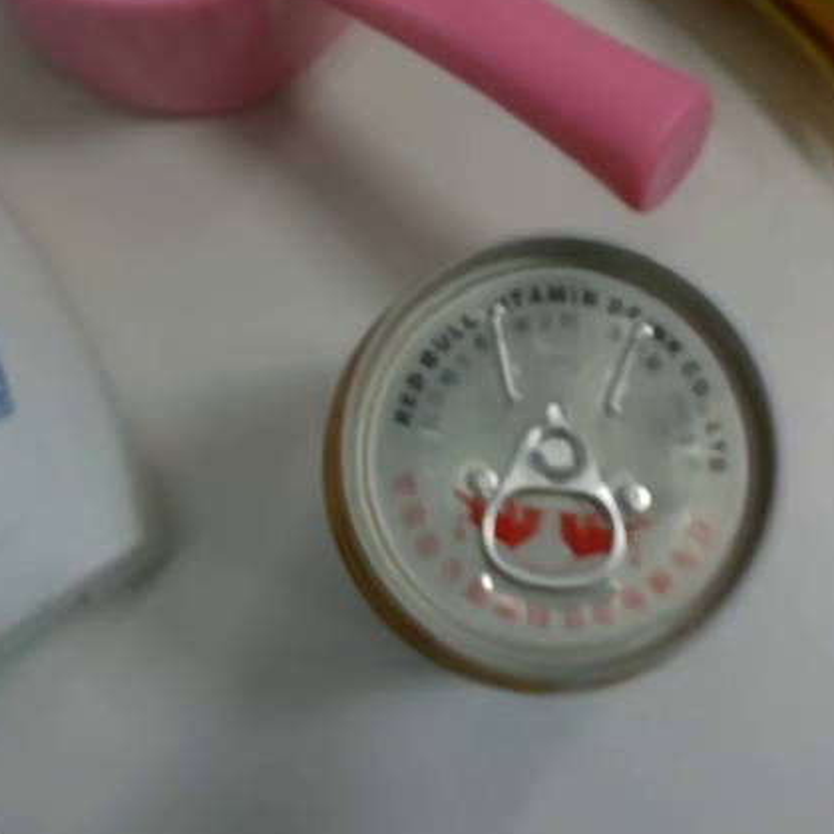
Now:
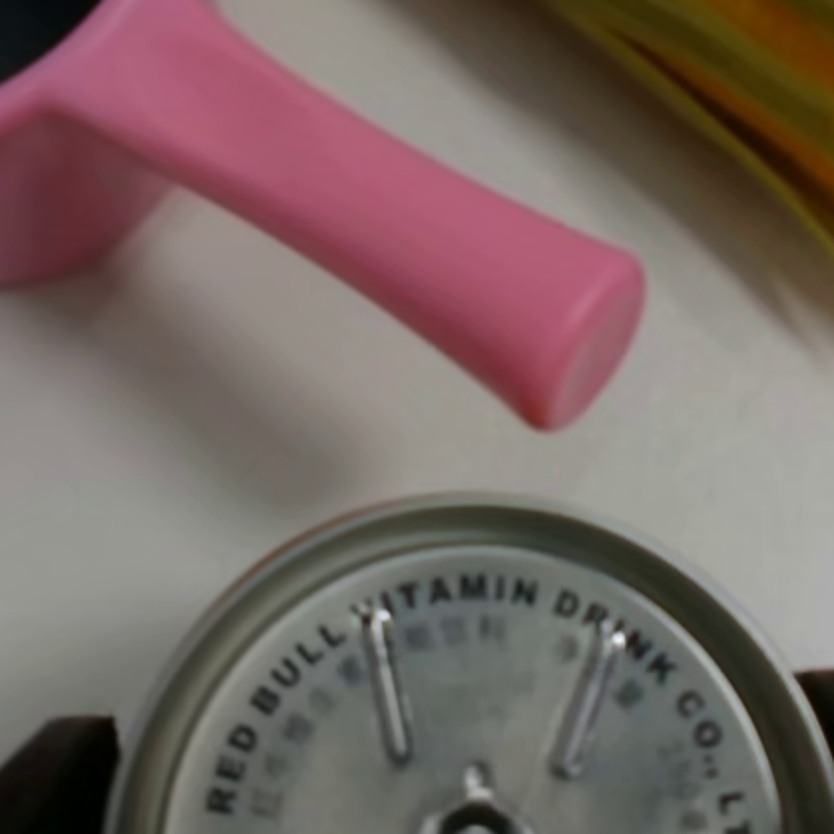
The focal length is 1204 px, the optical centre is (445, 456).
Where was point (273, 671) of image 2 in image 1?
[433, 341]
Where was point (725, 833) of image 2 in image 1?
[709, 446]
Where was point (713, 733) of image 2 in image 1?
[704, 387]
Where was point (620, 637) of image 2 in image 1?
[648, 328]
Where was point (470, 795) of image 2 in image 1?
[553, 421]
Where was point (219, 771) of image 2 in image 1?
[401, 399]
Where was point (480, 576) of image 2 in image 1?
[561, 287]
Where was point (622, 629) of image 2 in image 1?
[649, 323]
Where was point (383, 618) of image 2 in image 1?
[501, 311]
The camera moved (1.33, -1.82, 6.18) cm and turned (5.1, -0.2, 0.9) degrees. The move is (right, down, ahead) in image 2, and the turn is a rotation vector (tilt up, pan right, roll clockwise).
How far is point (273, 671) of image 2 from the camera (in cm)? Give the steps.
Same point in image 1: (433, 341)
Lens distortion: small
With the camera's turn undone = (433, 341) rotated by (-5.1, 0.2, -0.9) degrees = (436, 449)
Parallax in y = 449 - 671 = -222 px
Pixels from centre = 449 - 456 = -7 px
Depth = (focal length · move down - pixels from centre · move ahead) / parallax = (1204 · (-1.82) - (-7) · 6.18) / (-222) = (-2191.28 - (-43.26)) / (-222) = -2148.02 / (-222) = 9.7 cm
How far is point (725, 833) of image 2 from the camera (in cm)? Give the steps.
Same point in image 1: (709, 446)
Lens distortion: small
With the camera's turn undone = (709, 446) rotated by (-5.1, 0.2, -0.9) degrees = (715, 549)
Parallax in y = 549 - 833 = -284 px
Pixels from centre = 549 - 456 = 93 px
Depth = (focal length · move down - pixels from centre · move ahead) / parallax = (1204 · (-1.82) - 93 · 6.18) / (-284) = (-2191.28 - 574.74) / (-284) = -2766.02 / (-284) = 9.7 cm
